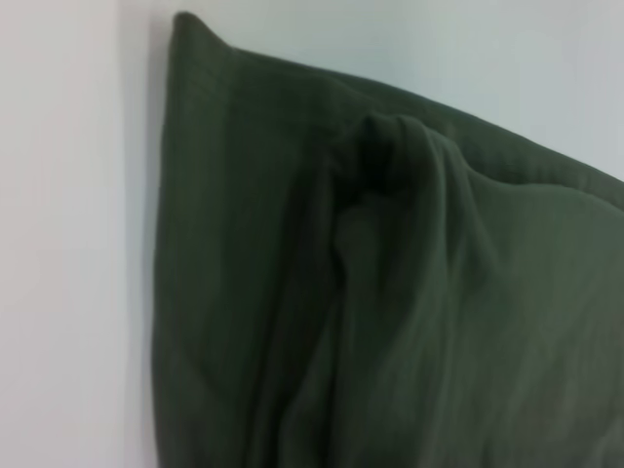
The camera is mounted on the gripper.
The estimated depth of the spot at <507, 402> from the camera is 26.3 centimetres.
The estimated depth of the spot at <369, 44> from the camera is 24.9 centimetres.
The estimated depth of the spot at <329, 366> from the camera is 19.7 centimetres.
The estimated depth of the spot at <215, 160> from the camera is 19.7 centimetres.
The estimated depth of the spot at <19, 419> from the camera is 15.4 centimetres.
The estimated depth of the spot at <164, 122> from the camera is 18.6 centimetres.
